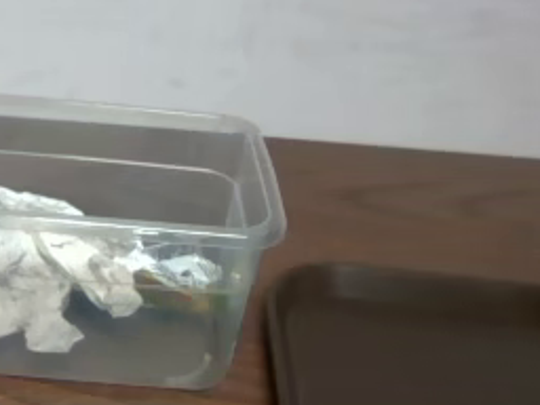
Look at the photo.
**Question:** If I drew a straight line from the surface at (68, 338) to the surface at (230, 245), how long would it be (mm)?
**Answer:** 91 millimetres.

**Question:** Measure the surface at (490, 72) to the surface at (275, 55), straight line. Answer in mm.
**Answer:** 177 millimetres.

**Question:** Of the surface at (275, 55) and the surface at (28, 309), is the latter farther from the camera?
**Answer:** No.

